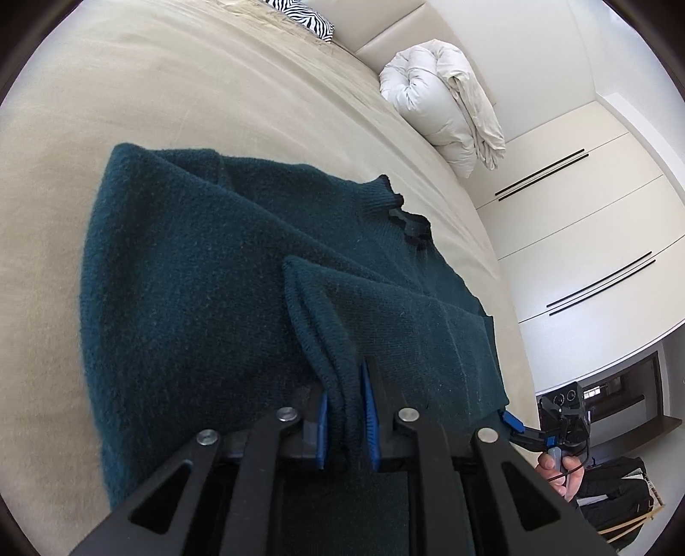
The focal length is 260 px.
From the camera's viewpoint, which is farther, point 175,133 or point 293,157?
point 293,157

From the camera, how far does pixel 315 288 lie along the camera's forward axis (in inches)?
4.64

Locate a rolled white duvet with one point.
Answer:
(441, 103)

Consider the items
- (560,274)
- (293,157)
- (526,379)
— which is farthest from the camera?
(560,274)

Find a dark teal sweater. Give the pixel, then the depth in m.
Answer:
(206, 274), 0.090 m

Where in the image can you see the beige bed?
(193,86)

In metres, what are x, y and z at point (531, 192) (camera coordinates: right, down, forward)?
(1.509, -0.825, 1.594)

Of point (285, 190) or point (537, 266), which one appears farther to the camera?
point (537, 266)

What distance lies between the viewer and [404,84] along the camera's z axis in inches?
34.27

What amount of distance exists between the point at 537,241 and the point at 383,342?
78.69 inches

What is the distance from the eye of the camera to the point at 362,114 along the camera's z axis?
429mm

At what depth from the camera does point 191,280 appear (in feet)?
0.28

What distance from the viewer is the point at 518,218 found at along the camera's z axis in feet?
5.43

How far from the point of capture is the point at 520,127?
1.61 meters

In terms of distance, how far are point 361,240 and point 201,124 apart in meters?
0.14

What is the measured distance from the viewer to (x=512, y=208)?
1710 millimetres

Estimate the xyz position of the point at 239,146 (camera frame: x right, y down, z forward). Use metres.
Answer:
(-0.071, -0.102, 0.149)

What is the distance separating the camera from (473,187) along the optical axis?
78.77 inches

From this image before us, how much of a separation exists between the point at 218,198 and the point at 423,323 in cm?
15.4

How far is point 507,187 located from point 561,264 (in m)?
0.81
